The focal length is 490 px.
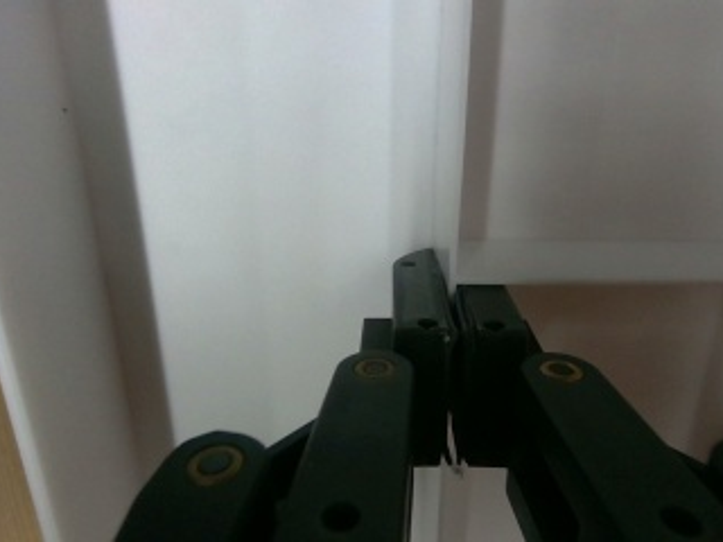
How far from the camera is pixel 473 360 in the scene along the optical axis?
78 mm

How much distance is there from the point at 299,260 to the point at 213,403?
0.070 meters

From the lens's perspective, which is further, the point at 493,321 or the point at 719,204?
the point at 719,204

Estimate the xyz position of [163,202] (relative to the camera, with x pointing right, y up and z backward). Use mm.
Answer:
(-67, 23, -170)

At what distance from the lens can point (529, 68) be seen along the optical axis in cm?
14.4

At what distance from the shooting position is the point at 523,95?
14.8 cm

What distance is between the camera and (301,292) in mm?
178

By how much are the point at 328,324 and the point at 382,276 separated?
2.7 cm

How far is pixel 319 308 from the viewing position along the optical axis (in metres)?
0.180

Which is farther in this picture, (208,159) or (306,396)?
(306,396)

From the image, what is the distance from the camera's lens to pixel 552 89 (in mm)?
146

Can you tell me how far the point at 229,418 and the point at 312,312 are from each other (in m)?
0.059

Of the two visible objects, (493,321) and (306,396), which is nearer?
(493,321)

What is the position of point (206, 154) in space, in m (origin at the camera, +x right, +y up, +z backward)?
(-0.051, 0.039, -0.166)

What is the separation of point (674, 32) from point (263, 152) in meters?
0.130

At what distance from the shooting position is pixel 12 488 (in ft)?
0.873

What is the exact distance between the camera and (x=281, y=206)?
0.555ft

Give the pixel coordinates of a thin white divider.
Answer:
(636, 263)
